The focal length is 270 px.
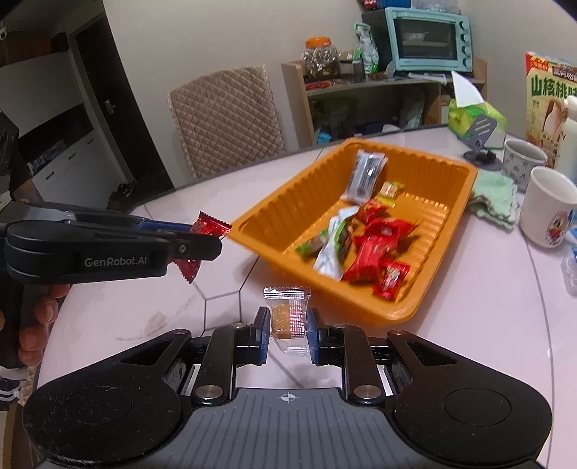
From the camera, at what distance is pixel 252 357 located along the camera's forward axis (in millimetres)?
91

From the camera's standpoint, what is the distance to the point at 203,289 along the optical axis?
1.090ft

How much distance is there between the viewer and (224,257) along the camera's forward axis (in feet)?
1.212

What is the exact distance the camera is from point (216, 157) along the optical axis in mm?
1103

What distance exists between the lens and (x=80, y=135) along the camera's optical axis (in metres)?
2.001

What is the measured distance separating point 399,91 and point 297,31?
0.602m

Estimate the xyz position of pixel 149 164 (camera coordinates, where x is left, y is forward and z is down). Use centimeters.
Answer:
(160.2, 272.4, -98.2)

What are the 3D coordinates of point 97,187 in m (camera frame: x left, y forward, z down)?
(1.960, 2.224, -0.644)

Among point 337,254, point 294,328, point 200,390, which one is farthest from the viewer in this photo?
point 337,254

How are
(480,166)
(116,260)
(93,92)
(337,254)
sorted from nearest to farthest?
(116,260)
(337,254)
(480,166)
(93,92)

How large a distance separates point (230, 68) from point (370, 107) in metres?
0.732

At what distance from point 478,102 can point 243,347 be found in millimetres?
615

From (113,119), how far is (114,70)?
0.579 meters

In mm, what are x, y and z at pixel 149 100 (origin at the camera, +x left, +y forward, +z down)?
(690, 1066, -744)

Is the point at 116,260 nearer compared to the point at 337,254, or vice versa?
the point at 116,260

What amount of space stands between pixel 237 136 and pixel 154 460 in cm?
116.6

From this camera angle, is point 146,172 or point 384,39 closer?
point 384,39

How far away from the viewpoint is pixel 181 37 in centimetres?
89.8

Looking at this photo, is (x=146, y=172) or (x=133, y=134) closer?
(x=133, y=134)

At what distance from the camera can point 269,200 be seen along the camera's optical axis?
12.76 inches

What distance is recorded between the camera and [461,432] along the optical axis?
37 mm

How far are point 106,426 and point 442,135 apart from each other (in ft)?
2.301

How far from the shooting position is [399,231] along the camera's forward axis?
0.285m
